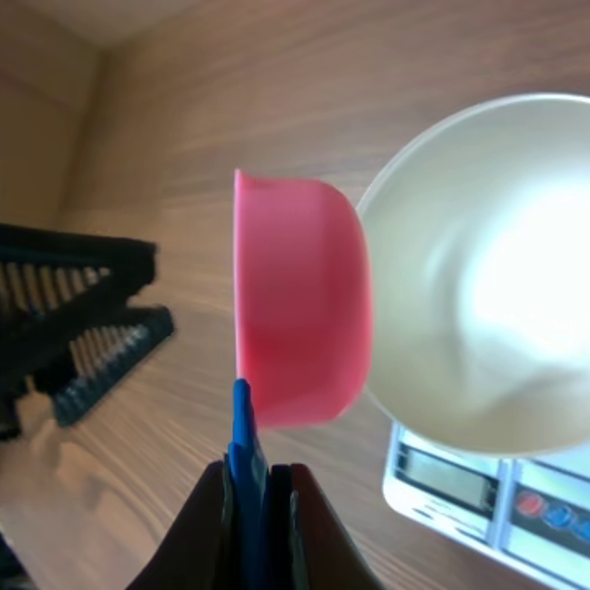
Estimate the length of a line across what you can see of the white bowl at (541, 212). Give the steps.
Physical size ≈ 15.6 cm
Opposite edges: (537, 94), (557, 447)
Size in the image = √((557 − 537)² + (447 − 94)²) = 354 px
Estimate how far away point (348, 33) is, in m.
0.48
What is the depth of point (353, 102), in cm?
45.8
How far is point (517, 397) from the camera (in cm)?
27.8
